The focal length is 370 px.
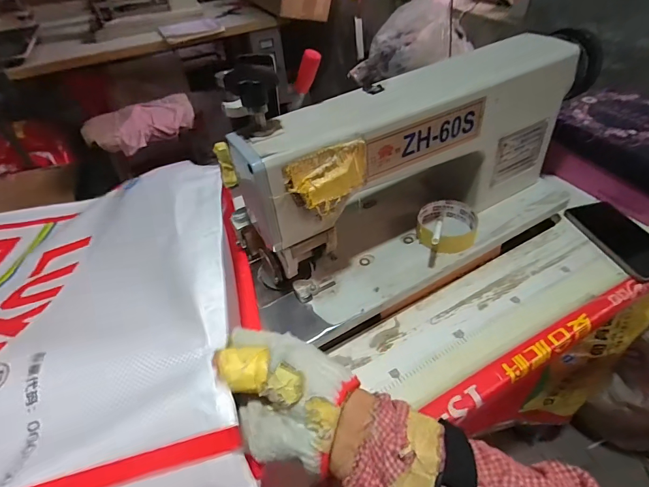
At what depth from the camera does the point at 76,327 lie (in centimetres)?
31.0

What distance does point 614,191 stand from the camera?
60.5 cm

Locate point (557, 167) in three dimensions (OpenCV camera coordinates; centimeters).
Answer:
(43.2, -14.1, 69.5)

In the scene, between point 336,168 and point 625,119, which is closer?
point 336,168

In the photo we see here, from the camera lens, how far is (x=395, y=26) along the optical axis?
4.600 ft

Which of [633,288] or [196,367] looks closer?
[196,367]

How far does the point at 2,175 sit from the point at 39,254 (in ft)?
5.382

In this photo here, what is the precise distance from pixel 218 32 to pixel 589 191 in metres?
1.686

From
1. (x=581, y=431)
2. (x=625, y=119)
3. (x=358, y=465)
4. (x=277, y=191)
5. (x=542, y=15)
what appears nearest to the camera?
(x=358, y=465)

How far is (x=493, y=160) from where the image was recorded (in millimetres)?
510

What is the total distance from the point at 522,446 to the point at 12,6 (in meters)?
3.041

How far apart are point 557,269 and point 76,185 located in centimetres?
182.7

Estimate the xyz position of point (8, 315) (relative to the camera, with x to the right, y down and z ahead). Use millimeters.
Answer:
(-317, 72, 375)

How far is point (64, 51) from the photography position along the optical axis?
158.0 centimetres

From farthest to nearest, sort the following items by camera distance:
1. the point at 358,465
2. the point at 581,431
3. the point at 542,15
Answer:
the point at 542,15 → the point at 581,431 → the point at 358,465

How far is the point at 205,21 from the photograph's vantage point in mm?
1758

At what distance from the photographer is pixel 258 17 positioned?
1.805m

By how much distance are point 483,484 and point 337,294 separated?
0.264 metres

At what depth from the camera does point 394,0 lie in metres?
1.715

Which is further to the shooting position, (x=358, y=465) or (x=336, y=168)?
(x=336, y=168)

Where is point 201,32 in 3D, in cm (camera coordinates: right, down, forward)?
(-56.1, -96.1, 170.6)

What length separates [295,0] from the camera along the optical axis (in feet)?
5.592

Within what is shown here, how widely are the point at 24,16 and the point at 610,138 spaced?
2.775 m
